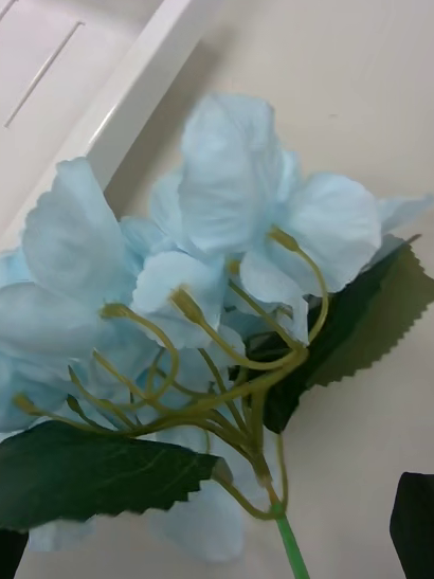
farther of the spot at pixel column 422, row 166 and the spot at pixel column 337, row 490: The spot at pixel column 422, row 166
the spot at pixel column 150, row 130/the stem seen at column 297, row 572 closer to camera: The stem seen at column 297, row 572
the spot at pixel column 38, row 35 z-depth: 24 cm
